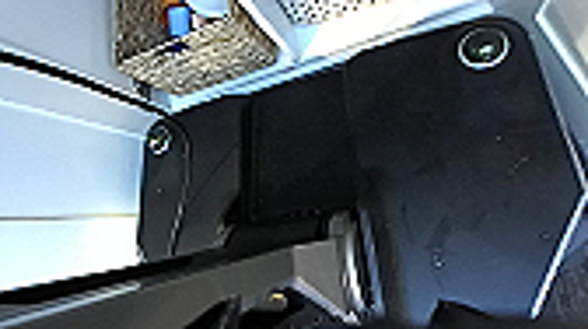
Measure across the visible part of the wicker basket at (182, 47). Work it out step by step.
True span ≈ 36.2 cm
Opposite edges: (117, 47), (274, 47)
Span in the image = 274 - 117 = 157 px
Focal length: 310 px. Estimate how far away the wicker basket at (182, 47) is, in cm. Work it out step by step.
Distance = focal length · true span / span in the image = 310 · 36.2 / 157 = 71.5 cm
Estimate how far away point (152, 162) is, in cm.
60.1
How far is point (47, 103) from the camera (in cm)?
56.2
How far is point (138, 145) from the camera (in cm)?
72.7
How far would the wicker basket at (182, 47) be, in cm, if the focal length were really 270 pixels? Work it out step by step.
Distance = focal length · true span / span in the image = 270 · 36.2 / 157 = 62.3 cm
